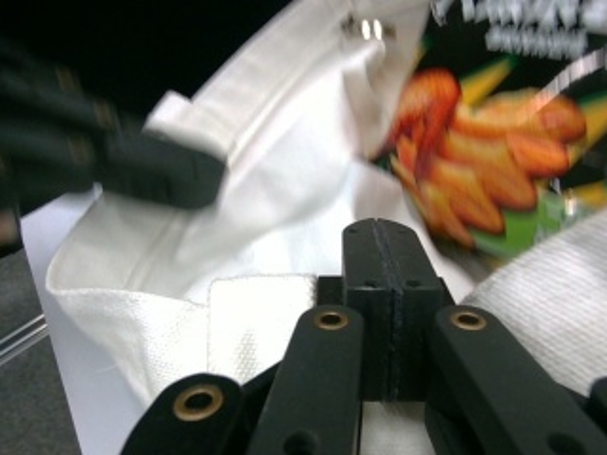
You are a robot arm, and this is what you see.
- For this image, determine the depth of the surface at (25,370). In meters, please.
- 1.10 m, roughly.
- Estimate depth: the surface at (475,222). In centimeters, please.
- I'd say 16 cm.
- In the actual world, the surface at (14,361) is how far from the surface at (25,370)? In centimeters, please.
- Around 6 cm, point to point.
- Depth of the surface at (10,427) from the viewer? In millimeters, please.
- Looks like 1007 mm.
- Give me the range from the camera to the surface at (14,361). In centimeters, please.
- I'd estimate 113 cm.
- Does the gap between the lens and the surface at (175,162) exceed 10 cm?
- Yes
